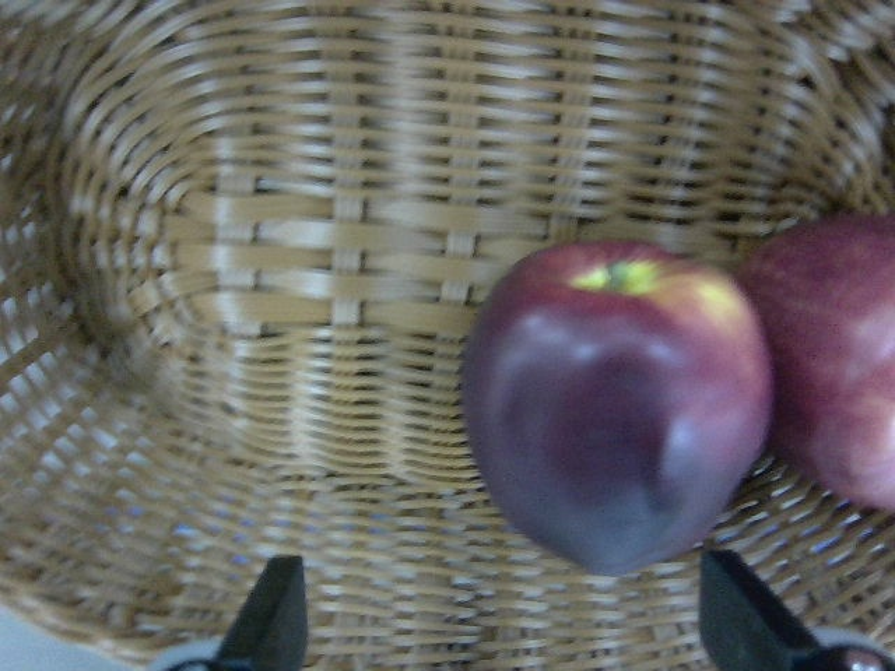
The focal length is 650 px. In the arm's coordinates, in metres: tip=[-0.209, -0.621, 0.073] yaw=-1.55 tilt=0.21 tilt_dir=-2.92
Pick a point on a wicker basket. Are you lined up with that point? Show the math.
Wicker basket: at (269, 201)
Spot straight below the gripper: (475, 437)
Offset right in the picture ≈ -0.062 m
Offset up in the picture ≈ 0.085 m
Picture right, in the arm's axes = (cos(yaw), sin(yaw)) = (cos(-1.55), sin(-1.55)) = (0.021, -1.000)
Picture up, in the arm's axes = (-sin(yaw), cos(yaw)) = (1.000, 0.021)
Move = offset right × picture right + offset up × picture up = -0.062 × (0.021, -1.000) + 0.085 × (1.000, 0.021) = (0.084, 0.064) m
Target = tip + move = (-0.209, -0.621) + (0.084, 0.064) = (-0.125, -0.557) m
Distance to move = √(0.084² + 0.064²) = 0.106 m
Lined up (within 0.02 m)? 0.106 ≥ 0.02, so no
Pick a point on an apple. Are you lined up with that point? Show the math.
Apple: at (617, 376)
Spot straight below the gripper: (475, 437)
Offset right in the picture ≈ 0.027 m
Offset up in the picture ≈ 0.050 m
Picture right, in the arm's axes = (cos(yaw), sin(yaw)) = (cos(-1.55), sin(-1.55)) = (0.021, -1.000)
Picture up, in the arm's axes = (-sin(yaw), cos(yaw)) = (1.000, 0.021)
Move = offset right × picture right + offset up × picture up = 0.027 × (0.021, -1.000) + 0.050 × (1.000, 0.021) = (0.051, -0.026) m
Target = tip + move = (-0.209, -0.621) + (0.051, -0.026) = (-0.158, -0.647) m
Distance to move = √(0.051² + (-0.026)²) = 0.057 m
Lined up (within 0.02 m)? 0.057 ≥ 0.02, so no
